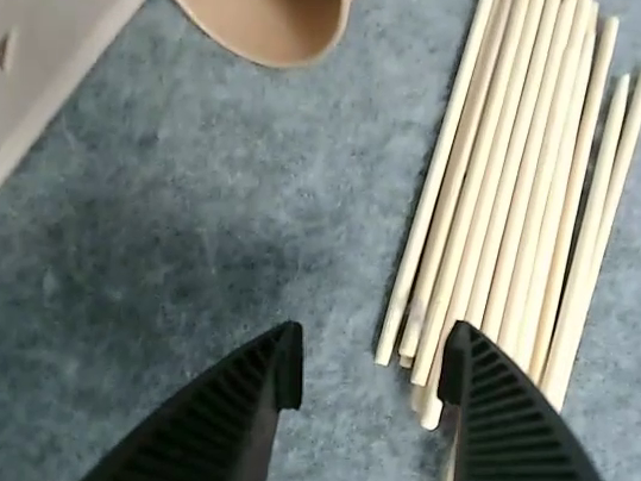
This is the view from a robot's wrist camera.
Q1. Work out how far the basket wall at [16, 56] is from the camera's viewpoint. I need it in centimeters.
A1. 15.6

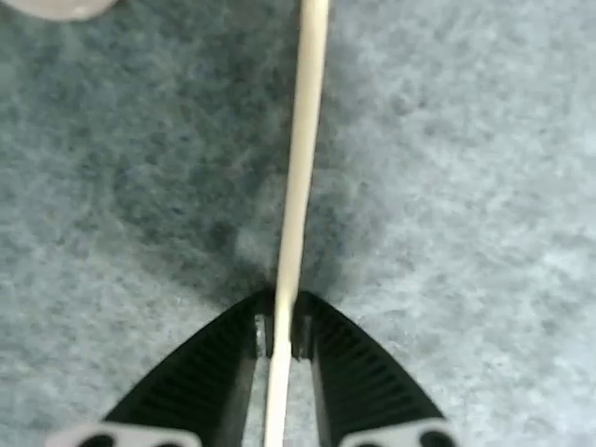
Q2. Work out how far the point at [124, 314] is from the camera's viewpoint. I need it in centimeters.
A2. 12.6

